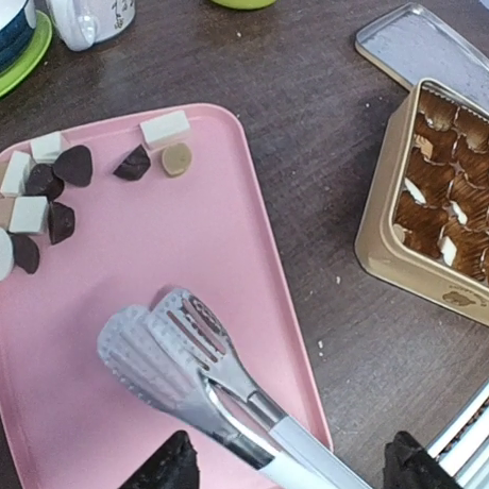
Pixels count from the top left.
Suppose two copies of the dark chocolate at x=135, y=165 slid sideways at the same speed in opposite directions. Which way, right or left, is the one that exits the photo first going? left
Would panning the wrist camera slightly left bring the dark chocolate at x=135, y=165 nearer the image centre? yes
